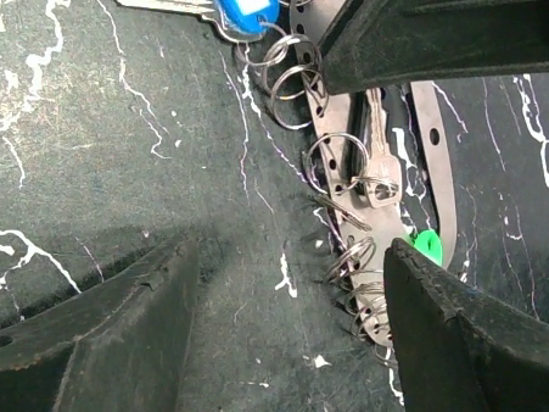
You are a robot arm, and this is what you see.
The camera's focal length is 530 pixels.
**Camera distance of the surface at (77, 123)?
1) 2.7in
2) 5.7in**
2) 5.7in

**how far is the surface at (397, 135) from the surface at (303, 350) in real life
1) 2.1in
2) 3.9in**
2) 3.9in

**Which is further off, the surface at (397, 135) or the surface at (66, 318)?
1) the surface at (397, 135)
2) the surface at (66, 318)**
1) the surface at (397, 135)

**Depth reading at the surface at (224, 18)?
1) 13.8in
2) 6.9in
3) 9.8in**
2) 6.9in

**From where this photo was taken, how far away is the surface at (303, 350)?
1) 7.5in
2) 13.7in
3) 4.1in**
1) 7.5in

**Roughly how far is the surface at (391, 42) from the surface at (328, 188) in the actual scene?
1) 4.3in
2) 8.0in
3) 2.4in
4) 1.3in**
3) 2.4in

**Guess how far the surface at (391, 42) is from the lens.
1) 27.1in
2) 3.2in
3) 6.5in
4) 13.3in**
3) 6.5in

